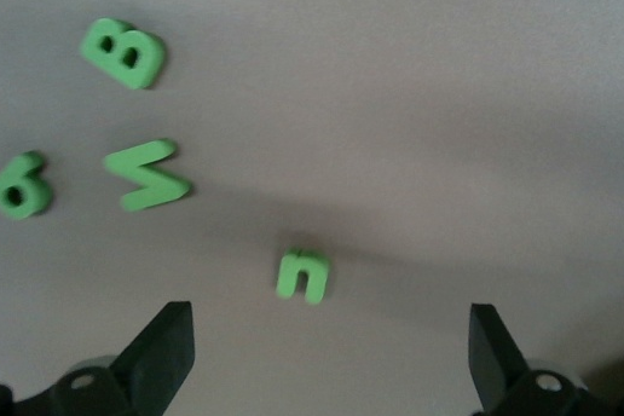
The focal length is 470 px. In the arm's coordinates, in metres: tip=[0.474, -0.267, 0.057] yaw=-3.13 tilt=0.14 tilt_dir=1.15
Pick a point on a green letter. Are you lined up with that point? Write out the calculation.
Green letter: at (19, 192)
Going straight down, the gripper lands at: (347, 247)
Error right in the image ≈ -0.169 m
Error up in the image ≈ 0.028 m
Image right, in the arm's axes = (cos(yaw), sin(yaw)) = (cos(-3.13), sin(-3.13)) = (-1.000, -0.012)
Image up, in the arm's axes = (-sin(yaw), cos(yaw)) = (0.012, -1.000)
Move = error right · image right + error up · image up = -0.169 · (-1.000, -0.012) + 0.028 · (0.012, -1.000) = (0.169, -0.026) m
Goal = tip + move = (0.474, -0.267) + (0.169, -0.026) = (0.643, -0.293) m
Distance to move = √(0.169² + (-0.026)²) = 0.171 m
Lined up (within 0.02 m)? 0.171 ≥ 0.02, so no
